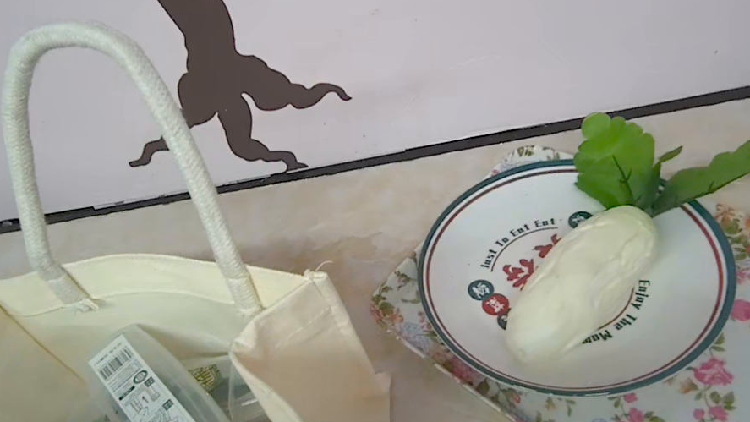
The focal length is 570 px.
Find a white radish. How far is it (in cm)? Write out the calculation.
Position in the image: (581, 287)
Edge pixels: (522, 361), (642, 210)
Size in pixels = √((642 − 522)² + (361 − 210)²) = 193 px
True size ≈ 12.5 cm
Depth = focal length × true size / size in pixels = 570 × 12.5 / 193 = 36.9 cm
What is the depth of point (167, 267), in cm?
31.4
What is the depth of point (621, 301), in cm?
36.2
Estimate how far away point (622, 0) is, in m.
0.49
